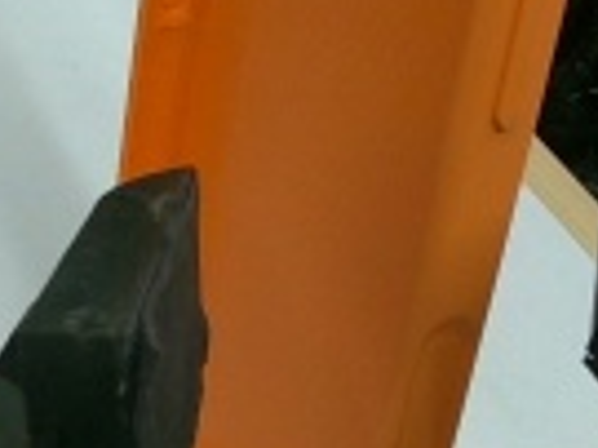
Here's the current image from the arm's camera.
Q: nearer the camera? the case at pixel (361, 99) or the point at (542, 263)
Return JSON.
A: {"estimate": "case at pixel (361, 99)"}
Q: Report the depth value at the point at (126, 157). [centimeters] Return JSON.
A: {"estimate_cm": 16}
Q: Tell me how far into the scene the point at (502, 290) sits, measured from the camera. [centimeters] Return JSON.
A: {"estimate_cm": 42}
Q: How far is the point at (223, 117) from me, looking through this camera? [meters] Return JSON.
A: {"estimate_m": 0.15}
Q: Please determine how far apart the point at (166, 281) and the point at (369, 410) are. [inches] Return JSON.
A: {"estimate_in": 2}
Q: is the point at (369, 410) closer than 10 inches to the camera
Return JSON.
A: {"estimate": true}
